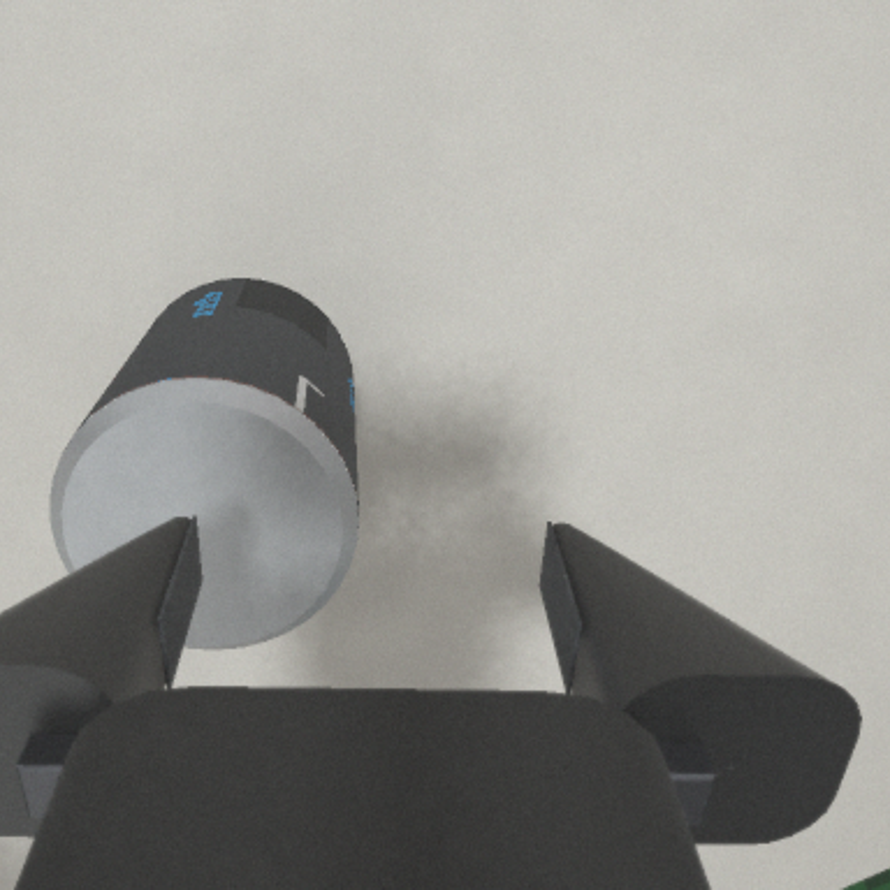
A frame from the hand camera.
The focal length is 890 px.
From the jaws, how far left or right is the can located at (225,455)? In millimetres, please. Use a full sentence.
For the fingers to line up with the can located at (225,455), the hand should shift 34 mm to the left.
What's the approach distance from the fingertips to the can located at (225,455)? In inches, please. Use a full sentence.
To be level with the can located at (225,455), the gripper must still advance 1.9 in.
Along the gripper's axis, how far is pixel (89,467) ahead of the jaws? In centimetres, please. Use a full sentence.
The forward distance from the fingertips along the gripper's axis to pixel (89,467) is 4.8 cm.
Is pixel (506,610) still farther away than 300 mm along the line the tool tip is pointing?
no
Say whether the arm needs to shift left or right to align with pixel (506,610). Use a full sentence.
From the hand's current position, pixel (506,610) is to the right.
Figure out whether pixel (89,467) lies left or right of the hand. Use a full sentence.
Compared with the jaws, pixel (89,467) is off to the left.
